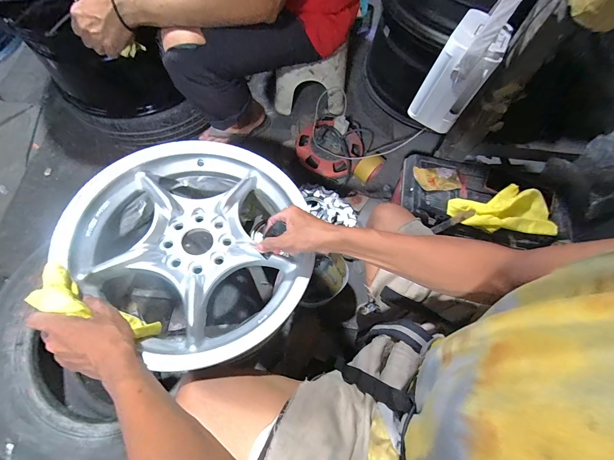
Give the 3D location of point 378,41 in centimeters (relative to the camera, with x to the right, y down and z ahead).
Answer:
(21.8, -56.9, 87.1)

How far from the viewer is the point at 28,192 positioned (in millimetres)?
864

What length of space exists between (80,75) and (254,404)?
90.0 cm

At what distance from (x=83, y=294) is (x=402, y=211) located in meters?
0.61

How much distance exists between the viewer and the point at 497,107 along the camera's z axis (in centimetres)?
60.4

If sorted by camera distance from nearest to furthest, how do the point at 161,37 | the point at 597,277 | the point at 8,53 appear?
1. the point at 597,277
2. the point at 161,37
3. the point at 8,53

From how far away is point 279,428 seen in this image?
1.241ft

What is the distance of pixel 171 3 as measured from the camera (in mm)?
490

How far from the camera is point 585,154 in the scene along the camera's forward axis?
0.70 m

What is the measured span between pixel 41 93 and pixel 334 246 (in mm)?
1187

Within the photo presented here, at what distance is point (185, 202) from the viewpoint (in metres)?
0.53

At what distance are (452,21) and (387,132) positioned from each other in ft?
1.14

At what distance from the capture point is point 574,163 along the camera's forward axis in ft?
2.31

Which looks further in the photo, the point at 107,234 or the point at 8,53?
the point at 8,53

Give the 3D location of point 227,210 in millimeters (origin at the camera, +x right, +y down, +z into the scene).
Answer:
(-149, -36, 543)

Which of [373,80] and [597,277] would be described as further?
[373,80]

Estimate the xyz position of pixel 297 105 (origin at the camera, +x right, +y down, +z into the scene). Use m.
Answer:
(-0.033, -0.423, 0.978)

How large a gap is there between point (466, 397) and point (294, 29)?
0.73m

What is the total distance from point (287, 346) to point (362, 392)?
32.4 cm

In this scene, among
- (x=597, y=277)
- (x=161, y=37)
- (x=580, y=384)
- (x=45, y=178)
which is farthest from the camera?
(x=45, y=178)

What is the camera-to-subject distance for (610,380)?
0.575ft

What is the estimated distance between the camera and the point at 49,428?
52.4cm

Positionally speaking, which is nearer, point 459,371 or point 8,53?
point 459,371
